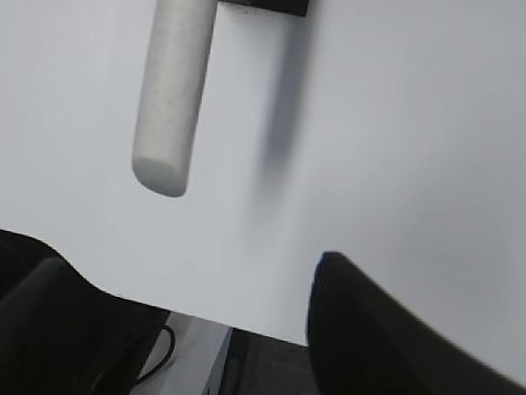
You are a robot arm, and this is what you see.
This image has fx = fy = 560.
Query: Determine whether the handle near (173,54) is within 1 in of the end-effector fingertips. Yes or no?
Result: No.
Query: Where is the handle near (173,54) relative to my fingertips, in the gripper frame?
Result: 0.2 in to the left, 1.4 in up, 3.1 in forward.
